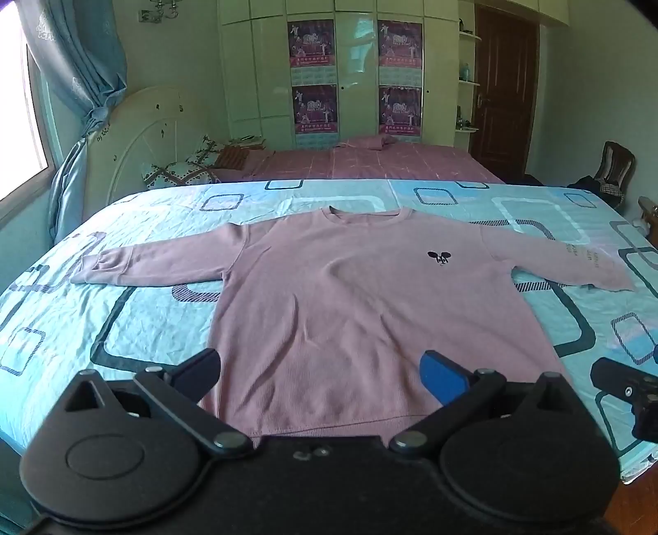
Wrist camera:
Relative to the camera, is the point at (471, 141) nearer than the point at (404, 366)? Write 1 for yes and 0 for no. 0
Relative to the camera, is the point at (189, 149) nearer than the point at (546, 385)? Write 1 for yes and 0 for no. 0
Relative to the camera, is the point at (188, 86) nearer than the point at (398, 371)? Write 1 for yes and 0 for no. 0
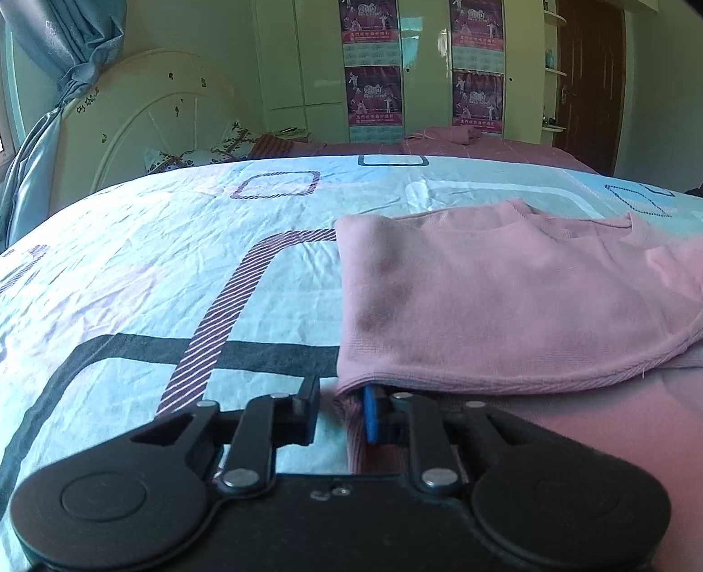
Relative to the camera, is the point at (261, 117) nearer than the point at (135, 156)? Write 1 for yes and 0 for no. 0
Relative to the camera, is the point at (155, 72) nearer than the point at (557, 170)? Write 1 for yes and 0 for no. 0
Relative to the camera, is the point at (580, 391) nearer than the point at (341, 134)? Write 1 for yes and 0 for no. 1
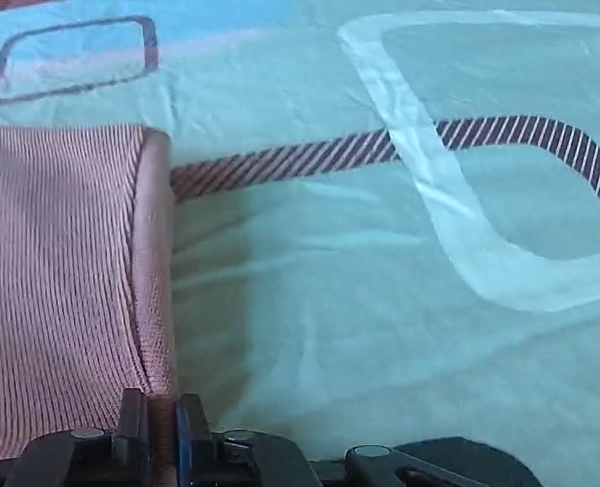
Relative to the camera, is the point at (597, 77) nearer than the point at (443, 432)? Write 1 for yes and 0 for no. 0
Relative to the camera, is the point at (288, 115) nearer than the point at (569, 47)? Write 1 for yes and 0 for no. 1
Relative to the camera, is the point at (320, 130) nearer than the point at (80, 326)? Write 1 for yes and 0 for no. 0
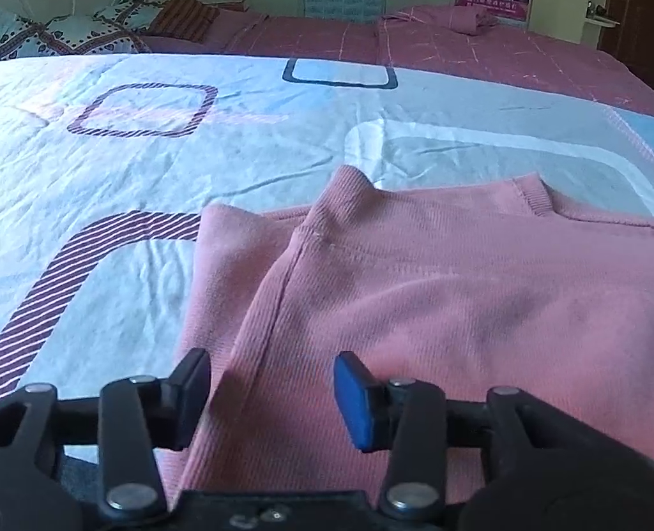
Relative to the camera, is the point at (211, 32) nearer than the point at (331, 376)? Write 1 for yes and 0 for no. 0
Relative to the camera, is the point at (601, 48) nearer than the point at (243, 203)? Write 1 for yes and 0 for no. 0
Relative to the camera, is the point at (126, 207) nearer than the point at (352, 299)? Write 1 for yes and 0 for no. 0
